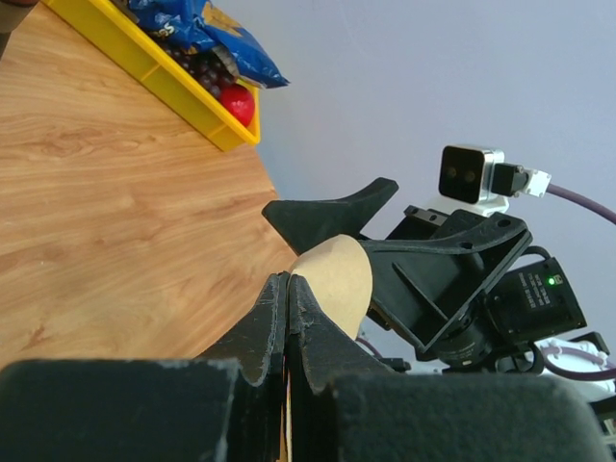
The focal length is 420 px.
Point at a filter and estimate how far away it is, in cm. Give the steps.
Pixel: (340, 281)
Edges: (315, 246), (367, 308)
Size in pixels = sqrt((367 - 315)^2 + (308 - 246)^2) = 81 px
Real size: about 3.8 cm
Depth = focal length * real size / size in pixels = 420 * 3.8 / 81 = 19.7 cm
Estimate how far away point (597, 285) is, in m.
0.665
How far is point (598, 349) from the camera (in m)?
0.484
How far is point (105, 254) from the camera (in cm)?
40.0
